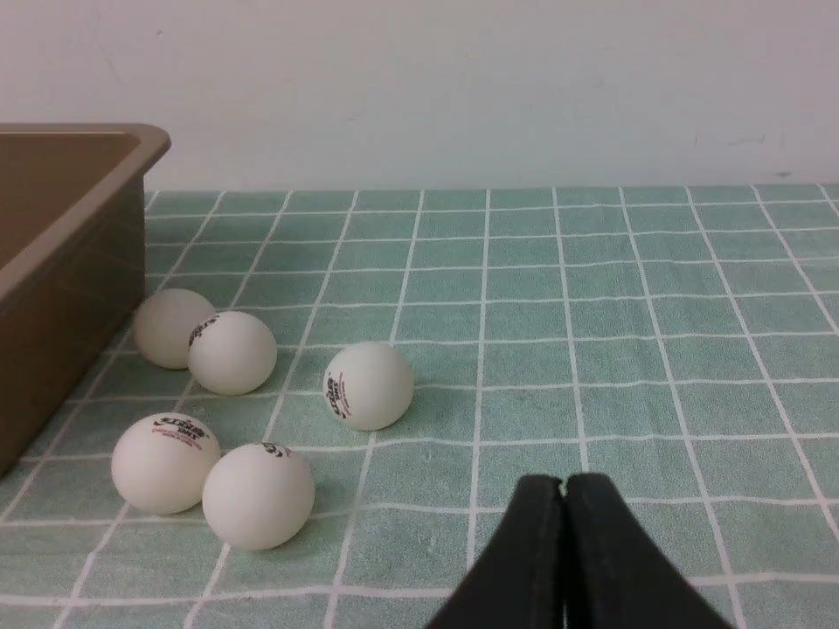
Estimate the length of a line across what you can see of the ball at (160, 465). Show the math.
Real span ≈ 3.9 cm
Edges: (140, 509), (184, 415)
Span in the image = √((184 - 140)² + (509 - 415)²) = 104 px
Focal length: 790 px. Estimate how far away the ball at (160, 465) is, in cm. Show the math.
Depth = focal length · real span / span in the image = 790 · 3.9 / 104 = 29.6 cm
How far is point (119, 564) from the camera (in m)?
0.31
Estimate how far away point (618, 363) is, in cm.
40.9
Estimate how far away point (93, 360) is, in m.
0.41
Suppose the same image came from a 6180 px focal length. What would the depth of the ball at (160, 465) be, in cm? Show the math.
Depth = focal length · real span / span in the image = 6180 · 3.9 / 104 = 231.8 cm
